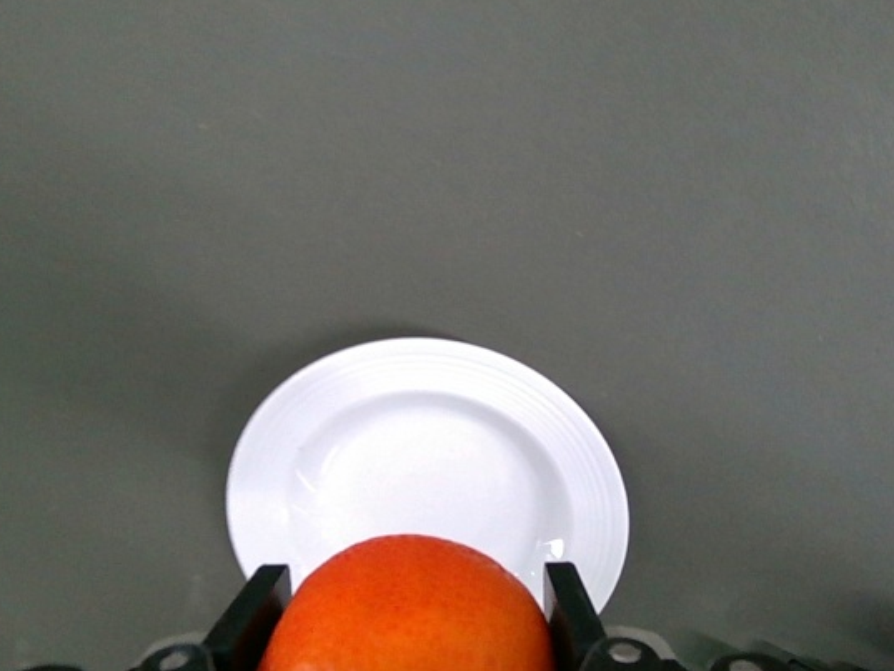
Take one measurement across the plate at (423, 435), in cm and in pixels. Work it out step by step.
Physical size ≈ 20.5 cm
Opposite edges: (234, 453), (621, 481)
Size in pixels = sqrt((621 - 234)^2 + (481 - 453)^2) = 388 px
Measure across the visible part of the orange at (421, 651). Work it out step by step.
Physical size ≈ 5.4 cm
Opposite edges: (267, 651), (550, 651)
Size in pixels = 550 - 267 = 283 px
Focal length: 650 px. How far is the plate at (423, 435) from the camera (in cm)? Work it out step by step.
Distance = focal length * physical size / size in pixels = 650 * 20.5 / 388 = 34.3 cm
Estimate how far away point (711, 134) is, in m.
0.309
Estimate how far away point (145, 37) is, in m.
0.313
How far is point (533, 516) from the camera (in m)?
0.367
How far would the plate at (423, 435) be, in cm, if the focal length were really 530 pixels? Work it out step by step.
Distance = focal length * physical size / size in pixels = 530 * 20.5 / 388 = 28.0 cm
